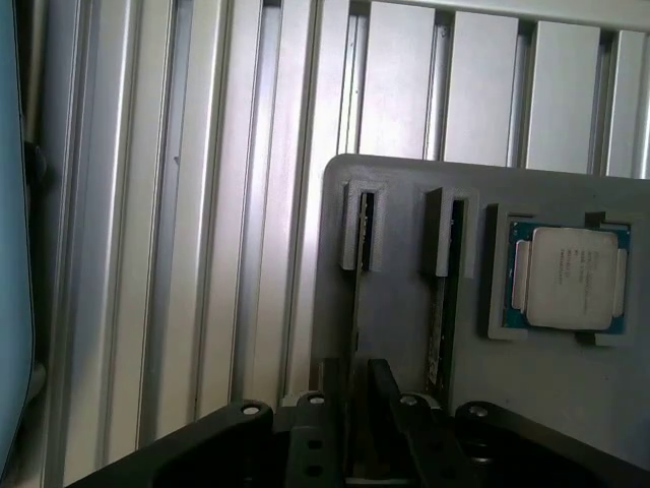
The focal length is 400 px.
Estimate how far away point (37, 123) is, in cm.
17.7
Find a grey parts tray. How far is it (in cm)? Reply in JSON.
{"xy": [579, 383], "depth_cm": 18.1}
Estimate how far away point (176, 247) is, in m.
0.181
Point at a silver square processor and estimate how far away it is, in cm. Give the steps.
Pixel: (572, 271)
Opposite edges: (568, 328), (575, 229)
Size in the image = √((575 - 568)² + (328 - 229)²) = 99 px
True size ≈ 4.2 cm
Depth = focal length × true size / size in the image = 400 × 4.2 / 99 = 17.0 cm
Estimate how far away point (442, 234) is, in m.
0.156
